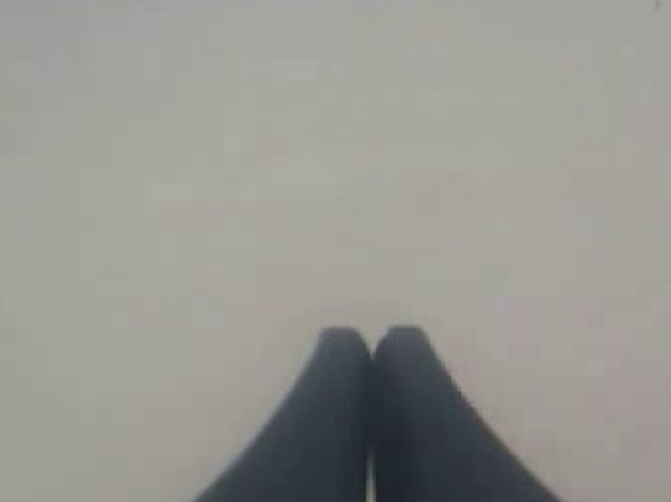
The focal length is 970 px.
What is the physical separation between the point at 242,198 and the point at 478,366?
0.159 meters

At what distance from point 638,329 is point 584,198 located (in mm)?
91

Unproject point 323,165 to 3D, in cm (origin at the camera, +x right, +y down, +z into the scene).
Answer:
(-0.6, -4.4, 50.1)

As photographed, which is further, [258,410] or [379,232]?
[379,232]

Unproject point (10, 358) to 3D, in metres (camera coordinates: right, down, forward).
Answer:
(-0.129, 0.042, 0.402)

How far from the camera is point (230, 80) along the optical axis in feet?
1.917

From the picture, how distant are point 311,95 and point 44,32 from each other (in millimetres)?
211

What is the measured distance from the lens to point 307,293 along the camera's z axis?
421 millimetres

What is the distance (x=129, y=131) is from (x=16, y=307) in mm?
147

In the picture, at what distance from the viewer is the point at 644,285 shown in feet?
1.351

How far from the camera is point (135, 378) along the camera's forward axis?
38.8 centimetres

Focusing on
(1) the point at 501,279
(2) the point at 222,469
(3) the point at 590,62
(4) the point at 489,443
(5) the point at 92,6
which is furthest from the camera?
(5) the point at 92,6

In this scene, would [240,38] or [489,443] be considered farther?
[240,38]

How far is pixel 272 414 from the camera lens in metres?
0.368

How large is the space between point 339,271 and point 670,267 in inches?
5.66

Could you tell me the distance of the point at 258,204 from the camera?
0.477m

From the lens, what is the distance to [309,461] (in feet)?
0.282

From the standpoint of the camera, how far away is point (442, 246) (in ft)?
1.447

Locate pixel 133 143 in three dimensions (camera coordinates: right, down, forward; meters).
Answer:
(-0.109, -0.059, 0.531)

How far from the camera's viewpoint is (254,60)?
604mm

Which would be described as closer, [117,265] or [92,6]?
[117,265]

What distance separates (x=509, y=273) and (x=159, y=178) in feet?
0.619

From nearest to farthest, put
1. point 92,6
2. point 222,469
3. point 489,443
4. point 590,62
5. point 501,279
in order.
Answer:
1. point 489,443
2. point 222,469
3. point 501,279
4. point 590,62
5. point 92,6
